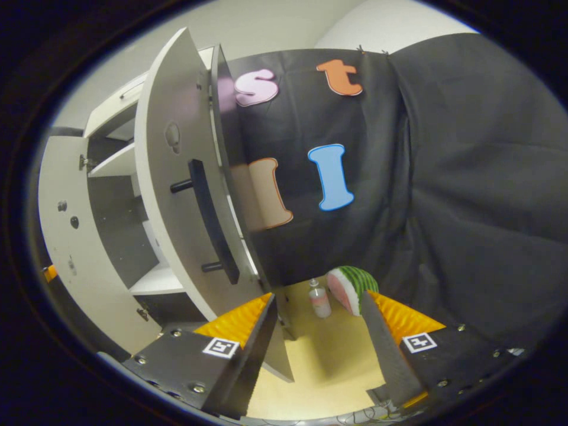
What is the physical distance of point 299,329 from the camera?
53.0cm

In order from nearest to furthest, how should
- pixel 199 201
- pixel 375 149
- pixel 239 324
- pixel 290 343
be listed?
pixel 239 324, pixel 199 201, pixel 290 343, pixel 375 149

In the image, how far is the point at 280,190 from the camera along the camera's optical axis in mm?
703

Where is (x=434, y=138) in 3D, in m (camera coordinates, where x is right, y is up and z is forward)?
(0.527, 0.318, 0.479)

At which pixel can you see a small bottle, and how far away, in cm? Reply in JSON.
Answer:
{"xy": [320, 302], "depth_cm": 53.0}

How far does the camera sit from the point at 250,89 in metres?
0.62

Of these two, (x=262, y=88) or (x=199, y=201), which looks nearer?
(x=199, y=201)

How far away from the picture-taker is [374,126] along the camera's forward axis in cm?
62.7

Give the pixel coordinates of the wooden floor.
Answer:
(320,366)

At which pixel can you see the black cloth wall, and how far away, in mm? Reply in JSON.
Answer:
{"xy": [467, 207], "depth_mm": 405}

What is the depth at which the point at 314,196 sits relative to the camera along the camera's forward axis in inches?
28.01

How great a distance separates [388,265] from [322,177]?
0.58 m

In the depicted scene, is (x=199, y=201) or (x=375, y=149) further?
(x=375, y=149)

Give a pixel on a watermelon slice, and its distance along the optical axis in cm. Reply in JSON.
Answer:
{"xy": [351, 288], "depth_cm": 52.3}

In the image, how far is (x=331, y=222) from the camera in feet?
2.41

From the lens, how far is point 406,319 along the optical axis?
7.9 cm

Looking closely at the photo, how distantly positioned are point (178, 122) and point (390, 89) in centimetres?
82.5

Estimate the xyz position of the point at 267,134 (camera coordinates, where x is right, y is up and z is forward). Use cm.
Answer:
(-7.2, 32.6, 65.0)

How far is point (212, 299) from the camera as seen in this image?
0.16 metres

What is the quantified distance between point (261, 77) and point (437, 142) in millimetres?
757

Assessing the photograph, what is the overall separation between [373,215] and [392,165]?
0.807 feet
